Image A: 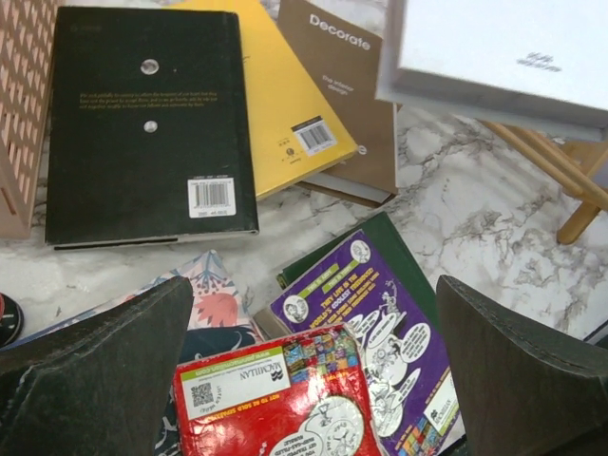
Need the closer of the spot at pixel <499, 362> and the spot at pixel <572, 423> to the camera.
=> spot at pixel <572, 423>
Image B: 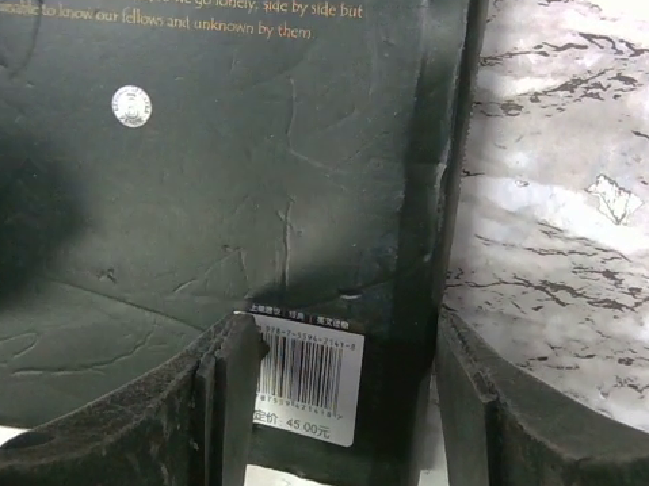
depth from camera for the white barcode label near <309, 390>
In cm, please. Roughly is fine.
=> 15
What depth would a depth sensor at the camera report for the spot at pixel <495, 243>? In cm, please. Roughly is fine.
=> 15
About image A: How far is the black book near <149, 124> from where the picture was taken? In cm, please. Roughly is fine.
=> 34
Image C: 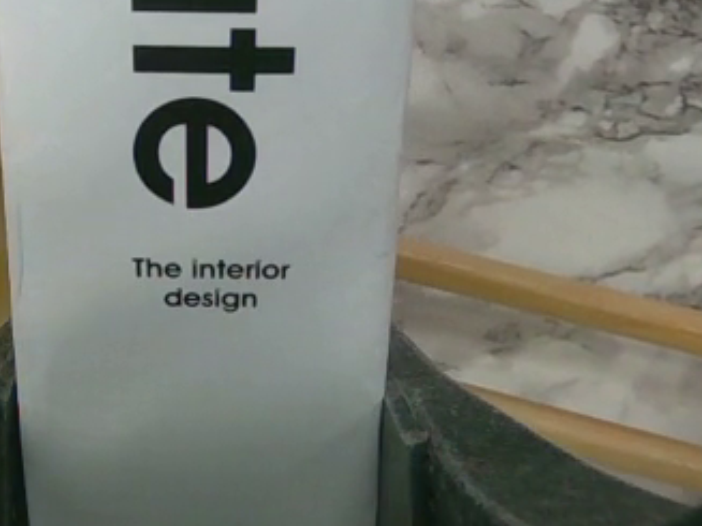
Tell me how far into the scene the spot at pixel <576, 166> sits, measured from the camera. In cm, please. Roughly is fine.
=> 39
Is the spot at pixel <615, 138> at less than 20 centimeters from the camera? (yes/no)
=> no
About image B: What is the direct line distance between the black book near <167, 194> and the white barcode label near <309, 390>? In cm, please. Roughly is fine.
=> 6
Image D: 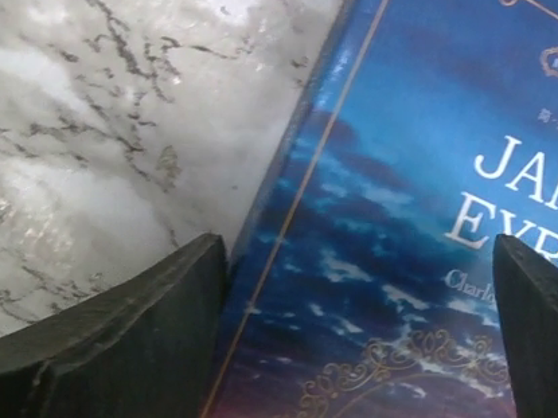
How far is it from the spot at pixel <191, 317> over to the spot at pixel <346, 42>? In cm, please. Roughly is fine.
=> 7
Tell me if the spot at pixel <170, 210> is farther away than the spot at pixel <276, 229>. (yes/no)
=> yes
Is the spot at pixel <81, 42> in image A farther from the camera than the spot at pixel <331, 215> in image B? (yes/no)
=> yes
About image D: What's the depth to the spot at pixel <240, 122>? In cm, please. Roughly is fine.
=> 16
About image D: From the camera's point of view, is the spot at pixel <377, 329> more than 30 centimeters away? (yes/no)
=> no
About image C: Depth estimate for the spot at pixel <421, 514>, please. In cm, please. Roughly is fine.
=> 9
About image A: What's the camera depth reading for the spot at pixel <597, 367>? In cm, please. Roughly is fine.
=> 6
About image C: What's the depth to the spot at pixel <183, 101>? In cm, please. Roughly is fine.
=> 9
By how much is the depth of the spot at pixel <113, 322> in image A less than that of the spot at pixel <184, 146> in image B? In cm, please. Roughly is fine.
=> 4
